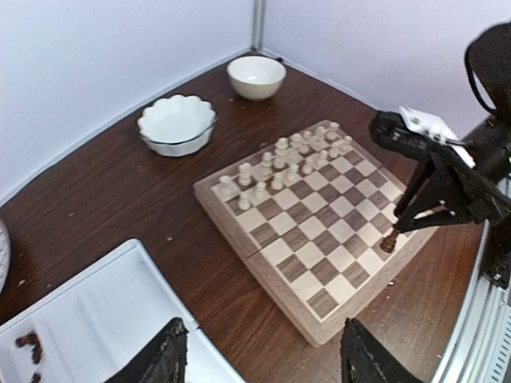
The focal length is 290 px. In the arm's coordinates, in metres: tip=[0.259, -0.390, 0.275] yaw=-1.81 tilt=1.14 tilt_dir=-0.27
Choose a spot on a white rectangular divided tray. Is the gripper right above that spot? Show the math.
White rectangular divided tray: pixel (100, 318)
Where the gripper would land: (245, 375)
Gap right in the image ≈ -0.191 m
Gap up in the image ≈ 0.048 m
Image right, in the arm's axes = (cos(yaw), sin(yaw)) = (cos(-1.81), sin(-1.81)) = (-0.237, -0.972)
Image up, in the arm's axes = (-sin(yaw), cos(yaw)) = (0.972, -0.237)
Move = gap right · image right + gap up · image up = -0.191 · (-0.237, -0.972) + 0.048 · (0.972, -0.237) = (0.092, 0.174) m
New position = tip + move = (0.259, -0.390) + (0.092, 0.174) = (0.351, -0.216) m
Distance to move = √(0.092² + 0.174²) = 0.197 m
Lined up (within 0.02 m)? 0.197 ≥ 0.02, so no
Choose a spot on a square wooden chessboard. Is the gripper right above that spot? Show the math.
Square wooden chessboard: pixel (307, 238)
Where the gripper would land: (245, 375)
Gap right in the image ≈ 0.076 m
Gap up in the image ≈ 0.177 m
Image right, in the arm's axes = (cos(yaw), sin(yaw)) = (cos(-1.81), sin(-1.81)) = (-0.237, -0.972)
Image up, in the arm's axes = (-sin(yaw), cos(yaw)) = (0.972, -0.237)
Move = gap right · image right + gap up · image up = 0.076 · (-0.237, -0.972) + 0.177 · (0.972, -0.237) = (0.154, -0.116) m
New position = tip + move = (0.259, -0.390) + (0.154, -0.116) = (0.413, -0.506) m
Distance to move = √(0.154² + (-0.116)²) = 0.193 m
Lined up (within 0.02 m)? 0.193 ≥ 0.02, so no
